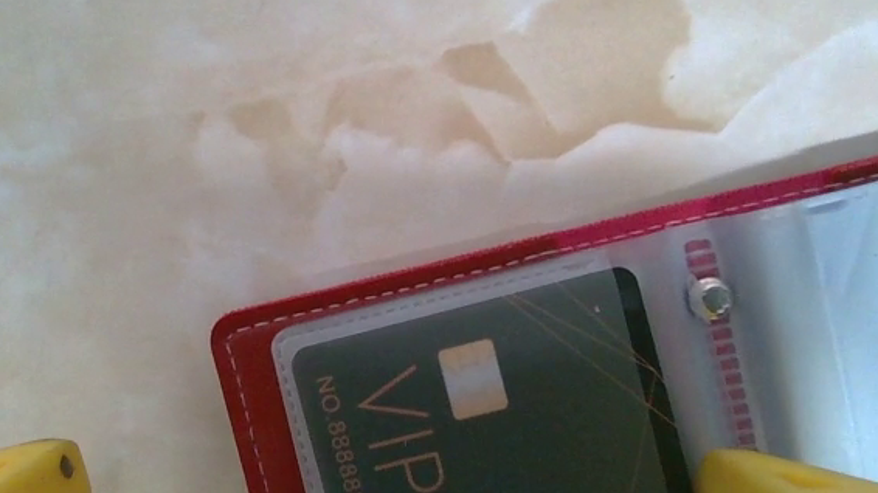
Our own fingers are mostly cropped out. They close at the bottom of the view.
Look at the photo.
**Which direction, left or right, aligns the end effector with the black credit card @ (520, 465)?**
right

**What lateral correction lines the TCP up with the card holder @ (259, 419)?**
2.0 centimetres left

